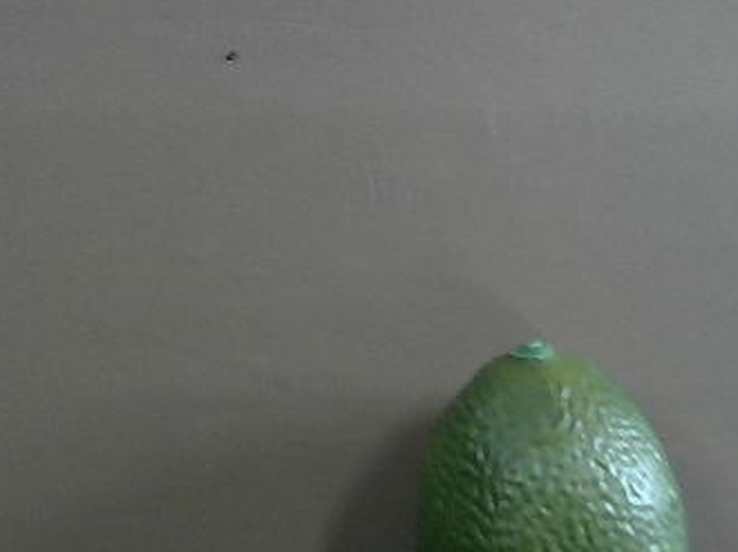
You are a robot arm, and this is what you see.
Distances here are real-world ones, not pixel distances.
the point at (45, 302) → the point at (466, 394) length: 114 mm.
the point at (361, 88) depth from viewpoint: 269 mm.
the point at (45, 302) range from camera: 276 mm.
farther one between the point at (294, 343) and the point at (613, 419): The point at (294, 343).
